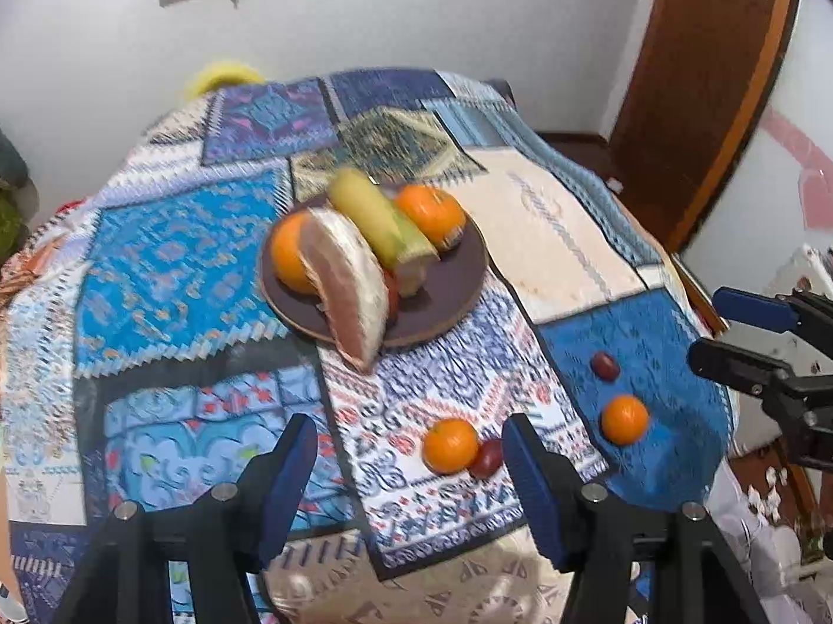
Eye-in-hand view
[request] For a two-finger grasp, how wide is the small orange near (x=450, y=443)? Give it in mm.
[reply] 32
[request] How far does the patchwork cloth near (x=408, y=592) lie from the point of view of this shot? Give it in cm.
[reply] 15.4
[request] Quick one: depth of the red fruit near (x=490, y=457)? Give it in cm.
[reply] 20.3
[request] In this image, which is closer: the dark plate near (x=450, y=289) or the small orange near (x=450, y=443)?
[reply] small orange
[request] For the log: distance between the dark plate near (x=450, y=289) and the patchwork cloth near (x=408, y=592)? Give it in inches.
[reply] 8.5
